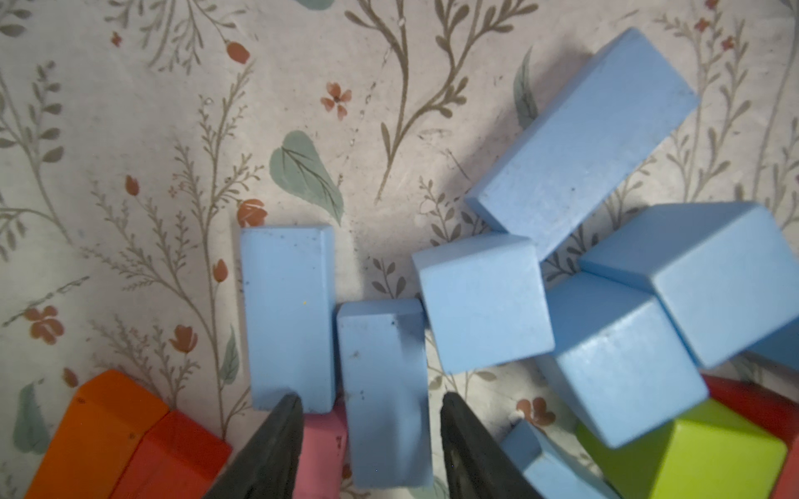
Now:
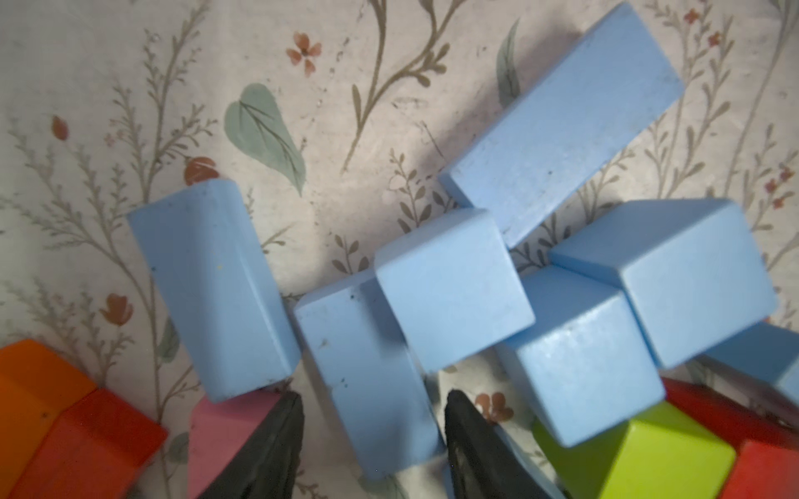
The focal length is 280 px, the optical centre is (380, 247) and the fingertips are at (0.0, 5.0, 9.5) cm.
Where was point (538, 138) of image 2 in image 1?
[560, 157]
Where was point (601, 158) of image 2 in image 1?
[622, 171]
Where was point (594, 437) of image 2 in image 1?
[640, 438]
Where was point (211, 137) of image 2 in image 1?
[258, 181]
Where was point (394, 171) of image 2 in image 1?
[424, 196]
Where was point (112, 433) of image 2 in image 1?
[186, 450]
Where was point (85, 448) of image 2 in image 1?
[166, 464]
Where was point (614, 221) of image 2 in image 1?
[641, 227]
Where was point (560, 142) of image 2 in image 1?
[581, 161]
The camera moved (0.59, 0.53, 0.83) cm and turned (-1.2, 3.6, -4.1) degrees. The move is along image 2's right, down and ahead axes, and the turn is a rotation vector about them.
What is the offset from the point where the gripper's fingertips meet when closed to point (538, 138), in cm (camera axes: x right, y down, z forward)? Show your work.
In image 1: (560, 157)
Lens distortion: small
With the camera's turn undone = (560, 157) rotated by (1.2, -3.6, 4.1) degrees = (543, 166)
Parallax in y = 166 - 138 = 28 px
Pixels from centre = 166 - 247 = -81 px
Depth = (focal length × move down - pixels from centre × move ahead) / parallax = (280 × 0.53 - (-81) × 0.83) / 28 = (148.4 - (-67.23)) / 28 = 215.63 / 28 = 7.7 cm
Right of the camera ≈ 4.4 cm
Down from the camera ≈ -2.8 cm
Offset = (right, down, depth) - fingertips = (4.4, -2.8, 7.7) - (0.0, 5.0, 9.5) = (4.4, -7.8, -1.8) cm
Between the fingers? no
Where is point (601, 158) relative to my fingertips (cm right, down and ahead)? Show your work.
In image 1: (622, 171)
Lens distortion: small
With the camera's turn undone = (622, 171) rotated by (1.2, -3.6, 4.1) degrees = (599, 185)
Parallax in y = 185 - 158 = 27 px
Pixels from centre = 185 - 247 = -62 px
Depth = (focal length × move down - pixels from centre × move ahead) / parallax = (280 × 0.53 - (-62) × 0.83) / 27 = (148.4 - (-51.46)) / 27 = 199.86 / 27 = 7.4 cm
Right of the camera ≈ 5.9 cm
Down from the camera ≈ -2.2 cm
Offset = (right, down, depth) - fingertips = (5.9, -2.2, 7.4) - (0.0, 5.0, 9.5) = (5.9, -7.2, -2.1) cm
Between the fingers? no
